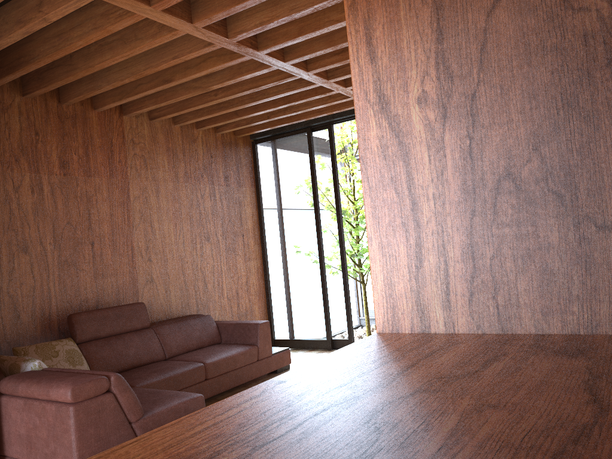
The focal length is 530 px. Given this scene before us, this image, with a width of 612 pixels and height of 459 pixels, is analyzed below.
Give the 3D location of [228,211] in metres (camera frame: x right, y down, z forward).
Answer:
(-0.88, -0.21, 5.39)

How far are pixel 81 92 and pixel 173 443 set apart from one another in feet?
12.8

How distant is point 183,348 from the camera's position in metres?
4.21

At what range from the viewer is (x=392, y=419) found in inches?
16.8

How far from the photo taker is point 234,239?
17.8ft

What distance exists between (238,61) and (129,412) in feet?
7.16

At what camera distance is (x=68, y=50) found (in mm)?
2988

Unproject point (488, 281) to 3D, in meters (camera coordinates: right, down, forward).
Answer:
(0.24, 0.07, 0.74)

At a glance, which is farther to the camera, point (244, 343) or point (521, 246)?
point (244, 343)

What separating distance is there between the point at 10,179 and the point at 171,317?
5.65 ft

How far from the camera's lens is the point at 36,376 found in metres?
2.57

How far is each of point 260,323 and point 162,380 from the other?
109 centimetres

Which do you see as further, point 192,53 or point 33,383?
point 192,53

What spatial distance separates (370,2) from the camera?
2.71ft

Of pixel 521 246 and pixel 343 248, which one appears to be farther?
pixel 343 248

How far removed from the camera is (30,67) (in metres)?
3.19

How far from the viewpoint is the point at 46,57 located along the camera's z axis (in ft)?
10.0

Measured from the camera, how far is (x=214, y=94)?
423cm

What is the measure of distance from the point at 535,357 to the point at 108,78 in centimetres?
367

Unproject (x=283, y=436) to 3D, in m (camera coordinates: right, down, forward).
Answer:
(-0.02, 0.16, 0.41)

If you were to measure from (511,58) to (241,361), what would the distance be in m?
3.75

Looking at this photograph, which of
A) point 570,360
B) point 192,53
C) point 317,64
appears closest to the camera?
point 570,360

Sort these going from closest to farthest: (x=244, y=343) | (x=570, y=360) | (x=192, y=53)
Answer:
(x=570, y=360) → (x=192, y=53) → (x=244, y=343)
